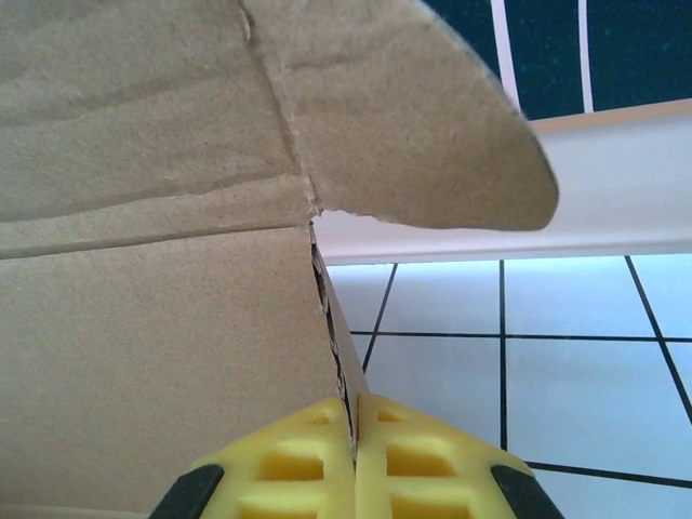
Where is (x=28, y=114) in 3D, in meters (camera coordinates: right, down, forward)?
(-0.055, -0.026, 0.073)

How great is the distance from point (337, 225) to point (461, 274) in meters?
0.15

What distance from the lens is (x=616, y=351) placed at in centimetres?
28.2

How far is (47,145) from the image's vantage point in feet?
0.25

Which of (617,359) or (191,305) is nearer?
(191,305)

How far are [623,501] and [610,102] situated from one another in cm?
28.1

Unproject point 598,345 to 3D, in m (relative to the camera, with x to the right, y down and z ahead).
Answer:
(0.173, 0.056, 0.291)

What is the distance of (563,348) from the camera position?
0.969ft

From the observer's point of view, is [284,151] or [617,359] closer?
[284,151]

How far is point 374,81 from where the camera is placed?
0.198 ft

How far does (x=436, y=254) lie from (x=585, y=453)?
0.747 ft

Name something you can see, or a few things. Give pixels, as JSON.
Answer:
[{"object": "box", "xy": [151, 356]}]

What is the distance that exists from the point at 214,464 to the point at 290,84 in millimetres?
59

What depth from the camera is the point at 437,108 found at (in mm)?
61

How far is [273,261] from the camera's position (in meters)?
0.08

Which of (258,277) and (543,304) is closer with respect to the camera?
(258,277)

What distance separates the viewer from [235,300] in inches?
3.56

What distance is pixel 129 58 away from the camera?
0.07m
